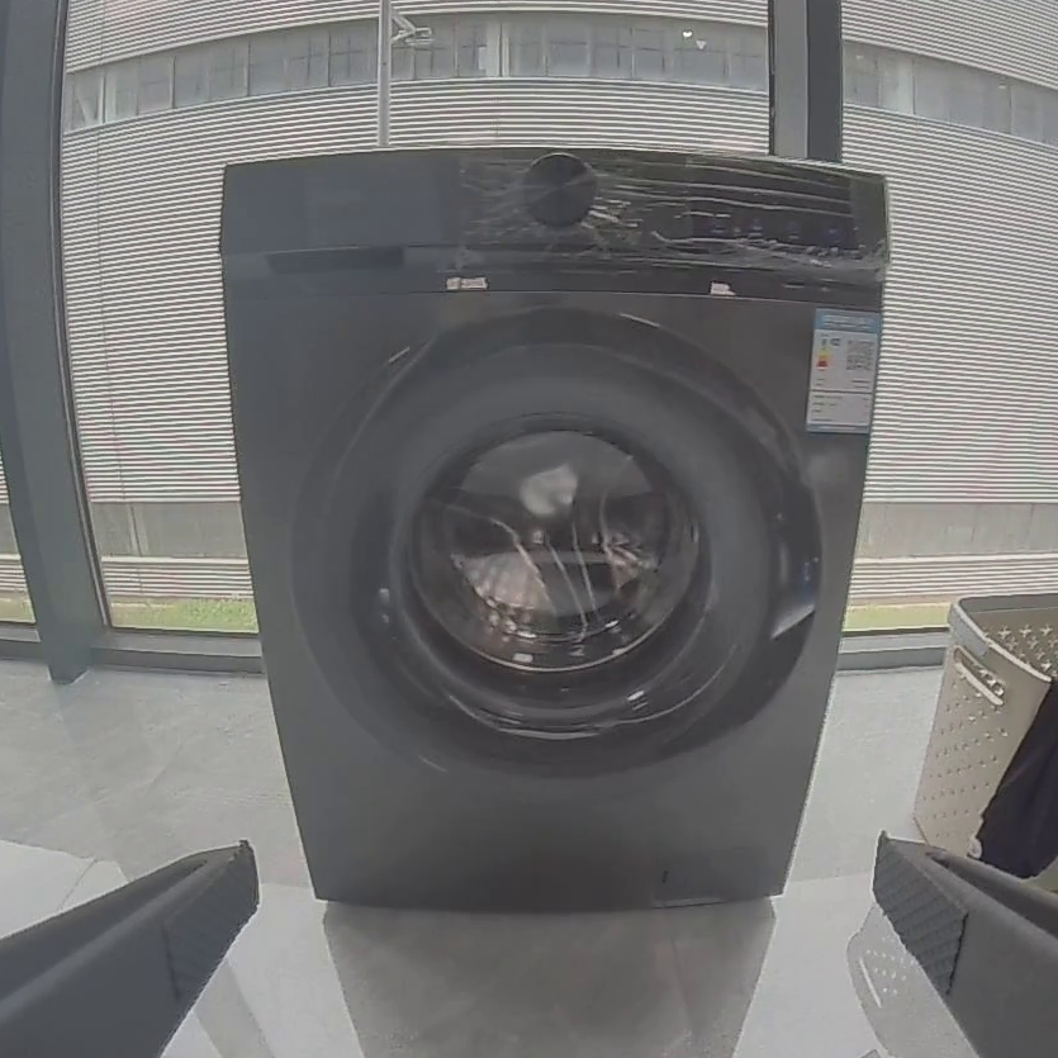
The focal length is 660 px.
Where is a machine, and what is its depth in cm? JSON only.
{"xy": [555, 411], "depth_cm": 55.6}
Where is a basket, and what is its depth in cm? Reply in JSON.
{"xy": [977, 694], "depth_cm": 71.6}
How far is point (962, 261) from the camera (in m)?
1.135
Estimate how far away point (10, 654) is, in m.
1.281
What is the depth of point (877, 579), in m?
1.342
